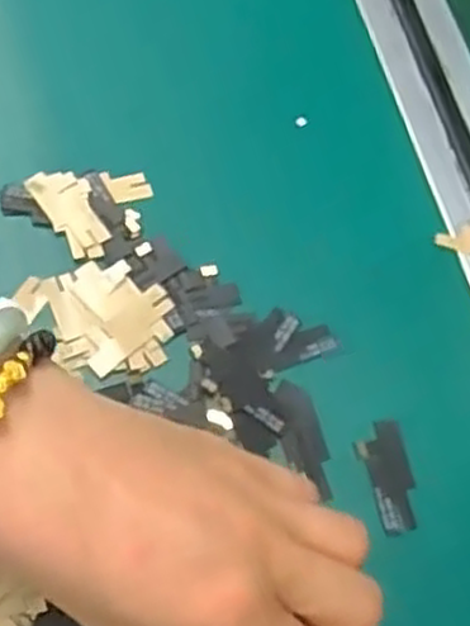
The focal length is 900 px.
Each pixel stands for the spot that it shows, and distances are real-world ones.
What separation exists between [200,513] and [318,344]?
11.7 centimetres

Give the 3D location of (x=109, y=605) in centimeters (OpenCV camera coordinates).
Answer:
(-3.3, 7.7, 22.9)

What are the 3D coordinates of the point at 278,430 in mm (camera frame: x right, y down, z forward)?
(15, 42, 321)

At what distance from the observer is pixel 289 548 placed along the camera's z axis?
24.9 centimetres

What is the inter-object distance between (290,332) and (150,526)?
127 mm

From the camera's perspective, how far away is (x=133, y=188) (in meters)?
0.360

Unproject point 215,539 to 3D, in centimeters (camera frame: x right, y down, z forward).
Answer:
(-0.5, 6.0, 23.5)

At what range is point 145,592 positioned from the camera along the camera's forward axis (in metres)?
0.226

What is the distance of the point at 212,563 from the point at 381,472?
0.348 feet

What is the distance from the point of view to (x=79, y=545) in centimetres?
22.4

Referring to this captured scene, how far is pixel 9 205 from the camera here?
34.8 centimetres

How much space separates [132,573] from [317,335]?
0.454 ft

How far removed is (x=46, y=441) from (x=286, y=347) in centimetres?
13.1

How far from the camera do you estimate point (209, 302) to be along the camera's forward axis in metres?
0.340

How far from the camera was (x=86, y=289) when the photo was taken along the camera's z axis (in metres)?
0.336

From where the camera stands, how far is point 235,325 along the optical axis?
337mm

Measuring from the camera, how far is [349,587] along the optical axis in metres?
0.257
